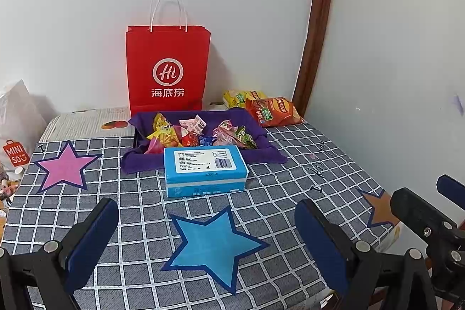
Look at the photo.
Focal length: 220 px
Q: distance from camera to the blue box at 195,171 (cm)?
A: Approx. 39.3cm
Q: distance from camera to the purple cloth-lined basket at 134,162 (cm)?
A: Approx. 44.6cm
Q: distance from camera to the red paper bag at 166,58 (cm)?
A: Approx. 54.9cm
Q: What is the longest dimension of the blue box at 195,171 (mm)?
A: Approx. 155mm
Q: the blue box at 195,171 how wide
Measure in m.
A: Approx. 0.097m
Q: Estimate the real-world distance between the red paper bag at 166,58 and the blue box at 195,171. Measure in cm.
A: Approx. 32.9cm
